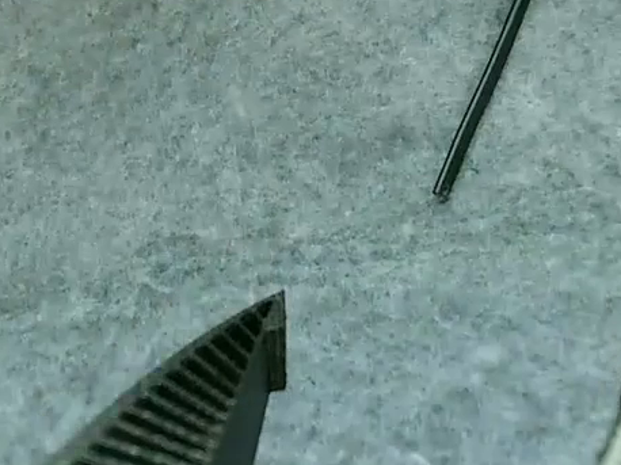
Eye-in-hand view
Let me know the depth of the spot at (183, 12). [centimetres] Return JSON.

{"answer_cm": 20.3}

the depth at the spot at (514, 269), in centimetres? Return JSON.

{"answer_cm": 15.7}

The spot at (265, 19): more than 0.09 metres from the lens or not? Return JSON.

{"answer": true}

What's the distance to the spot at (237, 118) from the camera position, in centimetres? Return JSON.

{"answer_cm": 18.7}

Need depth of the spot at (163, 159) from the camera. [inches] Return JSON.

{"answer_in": 7.5}

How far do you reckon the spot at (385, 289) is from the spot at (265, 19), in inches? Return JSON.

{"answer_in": 3.8}

